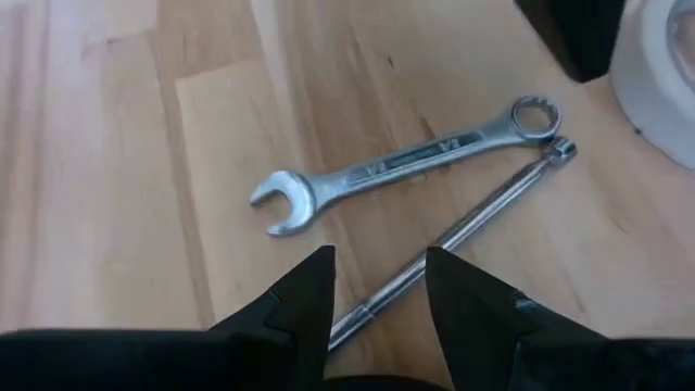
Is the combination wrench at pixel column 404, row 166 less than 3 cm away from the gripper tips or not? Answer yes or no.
No

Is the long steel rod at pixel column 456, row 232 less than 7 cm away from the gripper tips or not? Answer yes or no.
Yes

